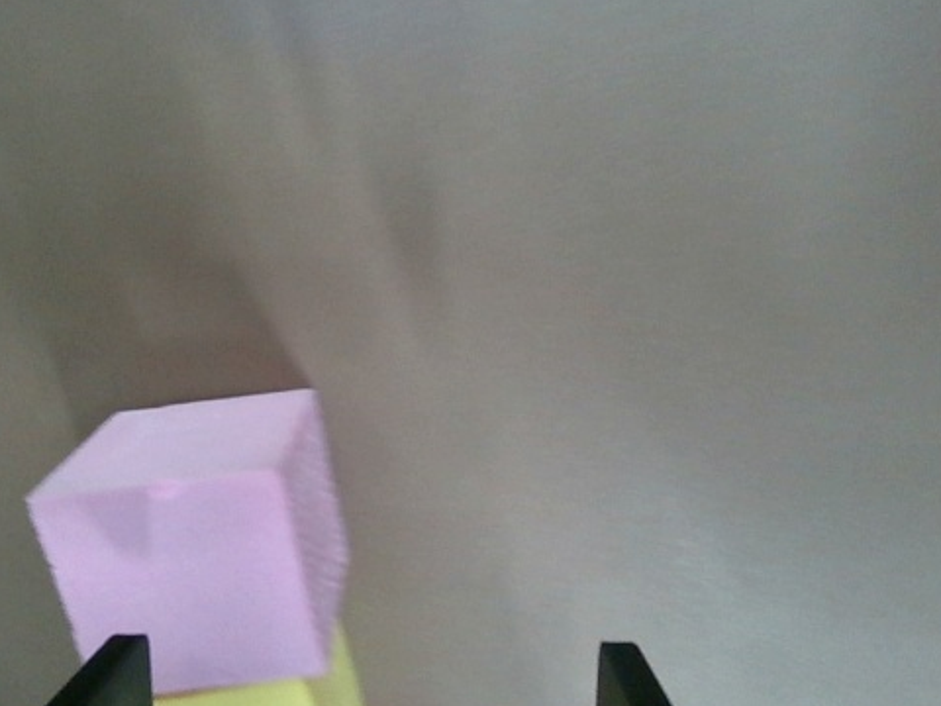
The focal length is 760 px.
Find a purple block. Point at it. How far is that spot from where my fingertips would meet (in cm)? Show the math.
Where the fingertips would meet: pixel (376, 680), depth ≈ 16.4 cm
Purple block: pixel (189, 526), depth ≈ 18.0 cm
Ahead = object depth - fingertip depth = 18.0 - 16.4 = 1.6 cm
Right of the fingertips ≈ -4.5 cm
Down from the fingertips ≈ -3.1 cm
Total distance = √(ahead² + right² + down²) = √(1.6² + (-4.5)² + (-3.1)²) = 5.7 cm
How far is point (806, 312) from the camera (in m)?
0.215
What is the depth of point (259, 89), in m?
0.203
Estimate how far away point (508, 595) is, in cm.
24.9
